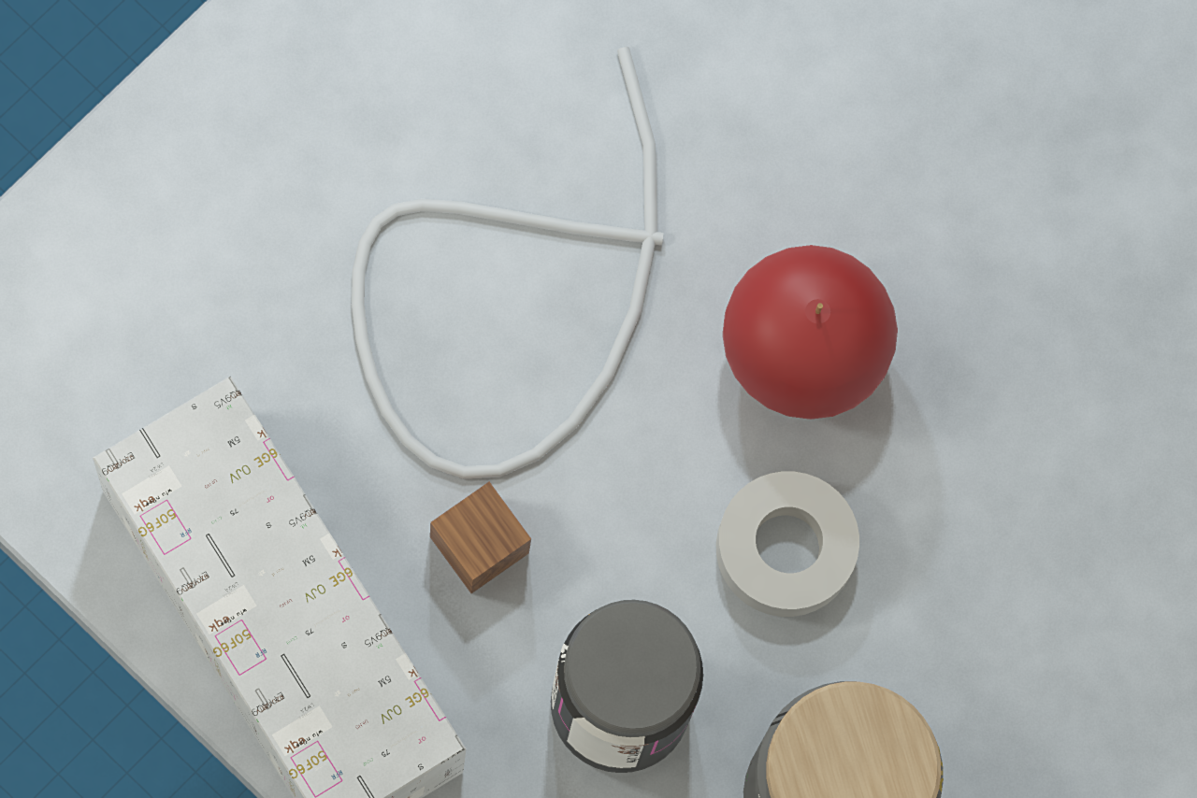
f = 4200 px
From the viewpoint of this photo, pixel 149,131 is 2.03 m away.
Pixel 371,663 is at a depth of 1.90 m.
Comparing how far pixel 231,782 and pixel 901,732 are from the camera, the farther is pixel 231,782.
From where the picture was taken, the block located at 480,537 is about 1.95 m away.
